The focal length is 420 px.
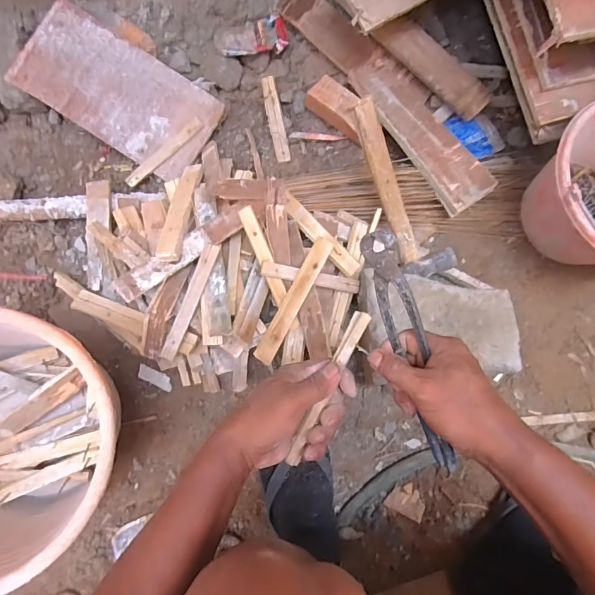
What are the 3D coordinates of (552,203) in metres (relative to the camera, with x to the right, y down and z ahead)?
(0.367, -0.136, 0.607)

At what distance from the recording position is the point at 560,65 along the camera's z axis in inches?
24.10

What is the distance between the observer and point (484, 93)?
706mm

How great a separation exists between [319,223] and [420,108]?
0.931 feet

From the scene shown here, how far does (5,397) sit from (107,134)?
43.2 cm

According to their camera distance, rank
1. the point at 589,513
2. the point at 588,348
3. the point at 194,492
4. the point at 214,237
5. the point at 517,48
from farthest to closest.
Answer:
1. the point at 588,348
2. the point at 517,48
3. the point at 214,237
4. the point at 194,492
5. the point at 589,513

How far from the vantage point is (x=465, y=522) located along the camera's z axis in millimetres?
678

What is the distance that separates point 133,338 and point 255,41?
0.550 metres

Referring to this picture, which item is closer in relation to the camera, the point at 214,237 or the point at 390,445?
the point at 214,237

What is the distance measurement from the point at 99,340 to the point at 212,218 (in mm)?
272

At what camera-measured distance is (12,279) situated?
680 millimetres

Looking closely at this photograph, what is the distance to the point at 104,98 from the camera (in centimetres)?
69.0

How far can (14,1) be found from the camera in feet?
2.283

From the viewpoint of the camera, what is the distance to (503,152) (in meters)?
0.760

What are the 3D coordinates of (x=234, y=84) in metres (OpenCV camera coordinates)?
(-0.114, -0.383, 0.759)

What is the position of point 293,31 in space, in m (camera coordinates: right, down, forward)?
(-0.007, -0.482, 0.763)

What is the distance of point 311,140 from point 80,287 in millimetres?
454

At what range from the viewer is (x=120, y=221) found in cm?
61.9

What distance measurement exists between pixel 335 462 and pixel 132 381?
339mm

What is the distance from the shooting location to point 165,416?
24.90 inches

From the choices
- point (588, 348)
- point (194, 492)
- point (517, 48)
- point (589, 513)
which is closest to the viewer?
point (589, 513)

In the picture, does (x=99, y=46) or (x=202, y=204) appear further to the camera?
(x=99, y=46)

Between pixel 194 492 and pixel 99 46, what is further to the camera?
pixel 99 46
